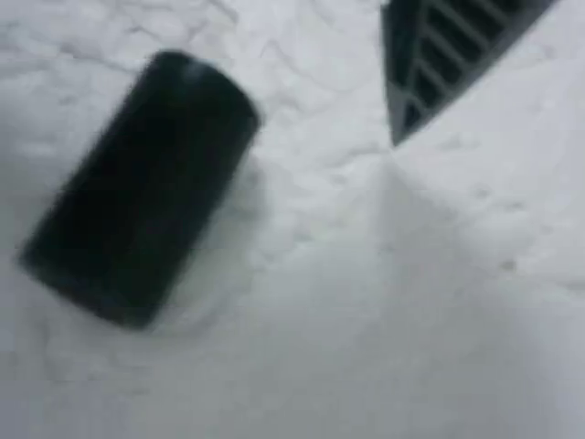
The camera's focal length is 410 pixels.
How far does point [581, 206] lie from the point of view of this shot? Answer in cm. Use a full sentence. Seen from the camera, point [581, 206] lies at a depth of 10.4 centimeters.
